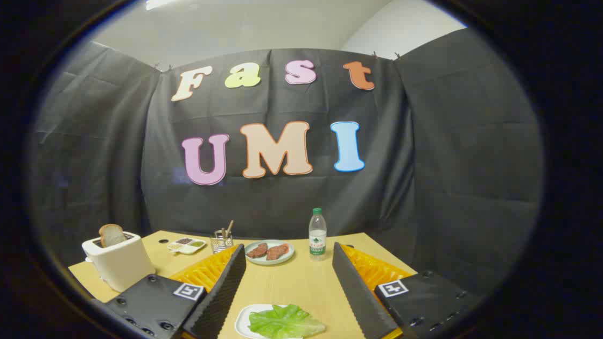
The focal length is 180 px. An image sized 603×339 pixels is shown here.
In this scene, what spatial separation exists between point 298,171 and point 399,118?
732mm

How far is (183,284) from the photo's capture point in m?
0.06

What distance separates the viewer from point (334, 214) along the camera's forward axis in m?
0.91

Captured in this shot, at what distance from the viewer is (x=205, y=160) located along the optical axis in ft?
2.99

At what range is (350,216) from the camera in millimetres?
893

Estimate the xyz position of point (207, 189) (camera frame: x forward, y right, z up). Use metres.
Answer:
(0.899, -0.534, -0.126)

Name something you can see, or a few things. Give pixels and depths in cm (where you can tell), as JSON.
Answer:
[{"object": "green lettuce leaf", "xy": [285, 322]}, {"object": "wooden table", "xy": [292, 287], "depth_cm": 39.6}, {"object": "white toaster", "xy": [118, 263]}, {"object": "small divided dish", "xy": [187, 245], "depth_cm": 62.3}, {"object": "pale round plate", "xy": [269, 261], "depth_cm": 52.6}, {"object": "water bottle", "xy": [318, 235]}]

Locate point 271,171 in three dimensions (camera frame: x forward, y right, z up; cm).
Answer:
(93.1, -16.2, -1.4)

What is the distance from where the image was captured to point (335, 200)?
3.065ft

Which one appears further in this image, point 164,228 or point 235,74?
point 235,74

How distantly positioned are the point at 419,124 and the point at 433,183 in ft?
1.39

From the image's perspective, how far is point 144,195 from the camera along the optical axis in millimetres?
789

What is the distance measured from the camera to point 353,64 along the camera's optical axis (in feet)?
3.25

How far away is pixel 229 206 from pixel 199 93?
2.850 feet

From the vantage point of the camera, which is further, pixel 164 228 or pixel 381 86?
pixel 381 86

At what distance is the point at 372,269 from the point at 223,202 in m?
0.95

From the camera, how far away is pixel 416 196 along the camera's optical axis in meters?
0.91
